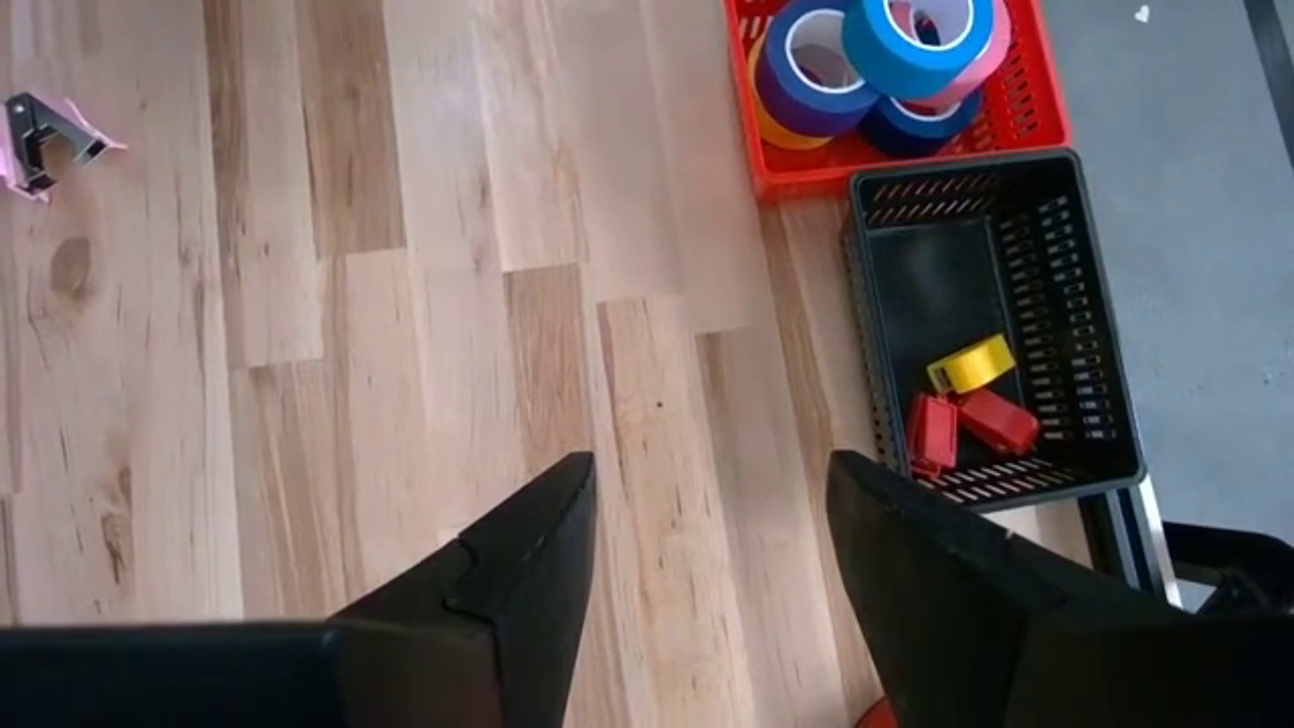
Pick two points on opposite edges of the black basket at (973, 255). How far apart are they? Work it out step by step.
Real size ≈ 11.3 cm
Edge pixels: (866, 352), (1111, 310)
Size in the image = √((1111 − 866)² + (352 − 310)²) = 249 px
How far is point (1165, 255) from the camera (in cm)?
132.7
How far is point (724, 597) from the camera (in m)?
0.312
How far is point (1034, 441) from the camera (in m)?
0.331
